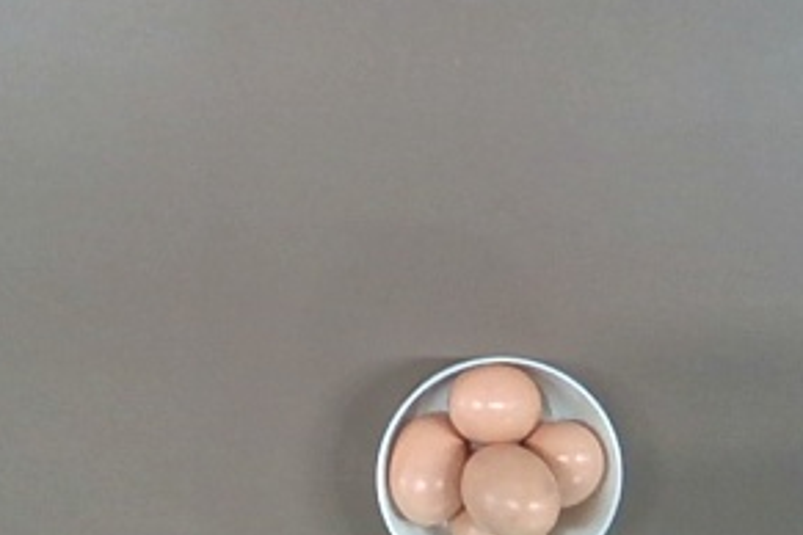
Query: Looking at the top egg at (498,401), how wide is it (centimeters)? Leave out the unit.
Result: 4.6
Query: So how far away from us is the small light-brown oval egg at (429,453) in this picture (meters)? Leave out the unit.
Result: 0.520
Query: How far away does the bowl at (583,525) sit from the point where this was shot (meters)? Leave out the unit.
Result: 0.525
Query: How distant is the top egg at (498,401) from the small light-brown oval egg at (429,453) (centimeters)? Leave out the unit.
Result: 4.3
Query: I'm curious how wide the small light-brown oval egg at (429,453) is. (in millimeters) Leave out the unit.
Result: 35
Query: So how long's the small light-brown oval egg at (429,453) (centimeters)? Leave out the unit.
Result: 5.2
